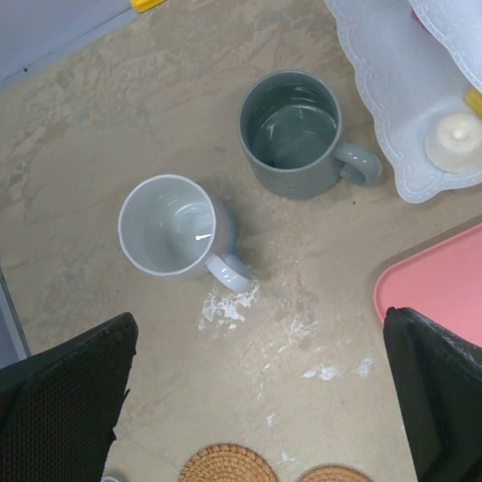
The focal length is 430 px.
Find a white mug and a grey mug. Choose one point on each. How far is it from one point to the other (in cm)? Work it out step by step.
White mug: at (178, 233), depth ≈ 45.0 cm
Grey mug: at (299, 153), depth ≈ 44.3 cm
Gap across the image ≈ 15.1 cm
Depth gap = 45.0 - 44.3 = 0.7 cm
Straight-line distance = √(gap across the image² + depth gap²) = √(15.1² + 0.7²) = 15.1 cm
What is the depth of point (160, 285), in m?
0.45
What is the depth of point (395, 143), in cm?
41.9
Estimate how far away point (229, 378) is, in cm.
43.4
